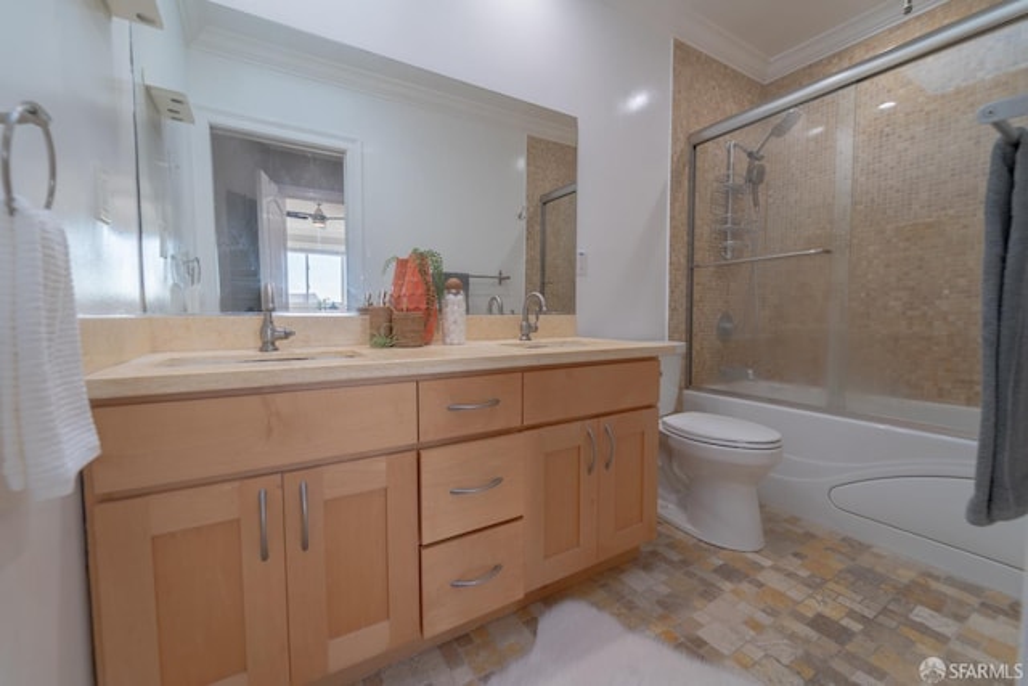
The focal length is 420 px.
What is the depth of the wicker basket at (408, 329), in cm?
138.4
